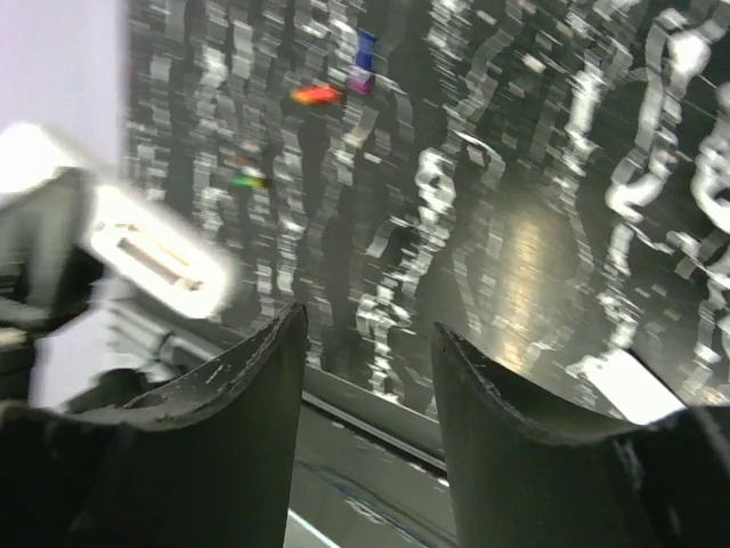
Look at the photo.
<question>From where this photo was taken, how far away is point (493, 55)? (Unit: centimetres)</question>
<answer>29.2</answer>
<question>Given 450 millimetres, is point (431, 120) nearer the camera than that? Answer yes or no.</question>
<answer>Yes</answer>
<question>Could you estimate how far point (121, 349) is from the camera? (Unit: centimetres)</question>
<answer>72.1</answer>
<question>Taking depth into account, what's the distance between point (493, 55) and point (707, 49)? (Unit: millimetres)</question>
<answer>117</answer>
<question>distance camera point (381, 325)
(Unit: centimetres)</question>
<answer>37.3</answer>
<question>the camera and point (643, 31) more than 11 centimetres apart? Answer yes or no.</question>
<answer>Yes</answer>
